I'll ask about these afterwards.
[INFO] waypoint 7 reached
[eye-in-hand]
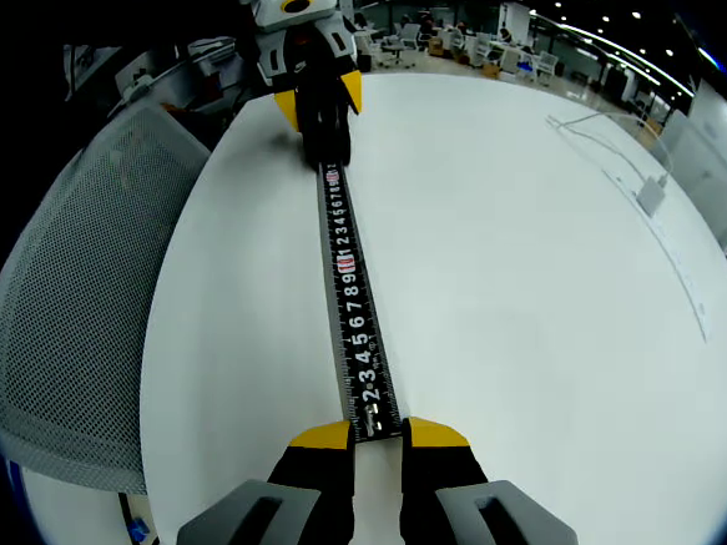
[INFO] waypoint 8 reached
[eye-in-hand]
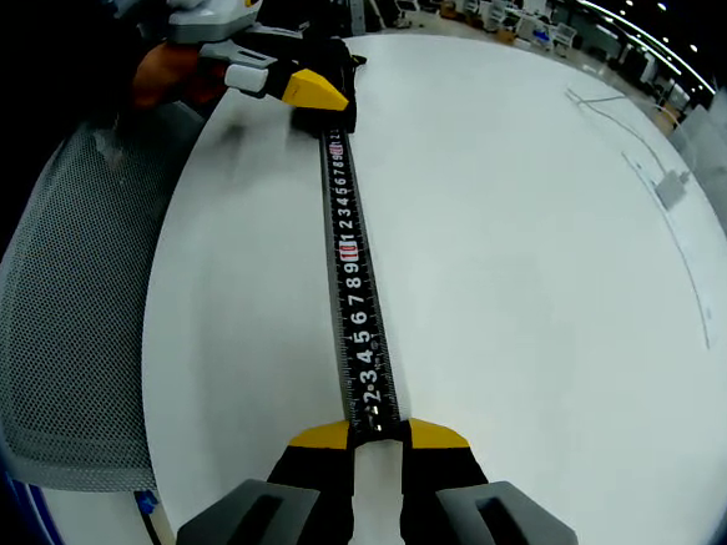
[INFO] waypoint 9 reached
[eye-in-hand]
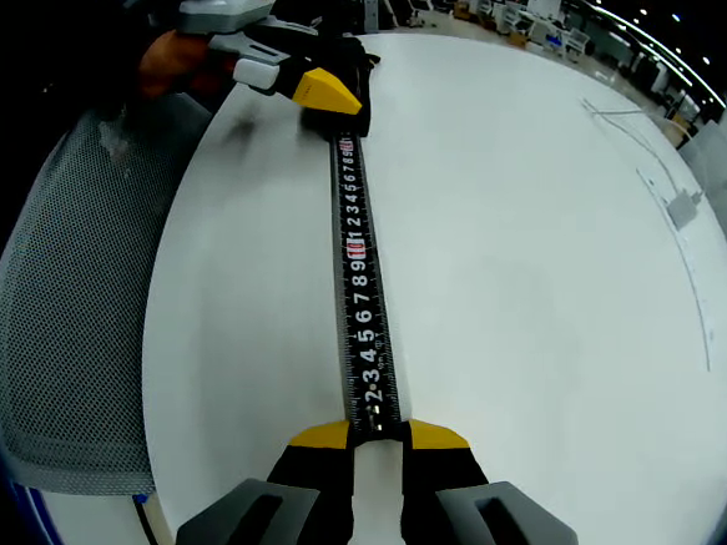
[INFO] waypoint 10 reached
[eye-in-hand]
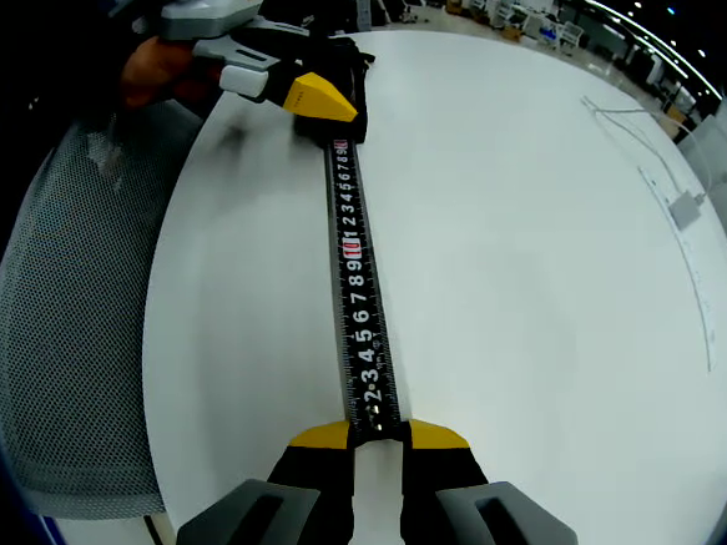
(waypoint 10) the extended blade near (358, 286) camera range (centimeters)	12.7
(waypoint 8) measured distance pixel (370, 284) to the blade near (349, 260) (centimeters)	1.7
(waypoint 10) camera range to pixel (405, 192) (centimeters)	17.1
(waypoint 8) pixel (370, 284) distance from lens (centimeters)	12.7
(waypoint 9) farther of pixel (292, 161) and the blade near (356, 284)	pixel (292, 161)
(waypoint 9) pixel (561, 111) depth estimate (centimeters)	21.8
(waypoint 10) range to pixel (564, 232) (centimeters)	14.9
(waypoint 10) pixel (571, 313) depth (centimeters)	12.7
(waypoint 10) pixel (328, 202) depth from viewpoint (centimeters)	16.5
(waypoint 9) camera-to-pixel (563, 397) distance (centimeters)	10.9
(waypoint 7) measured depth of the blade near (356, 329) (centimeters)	14.1
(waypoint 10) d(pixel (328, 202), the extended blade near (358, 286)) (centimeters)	6.7
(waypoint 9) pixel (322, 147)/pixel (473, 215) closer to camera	pixel (473, 215)
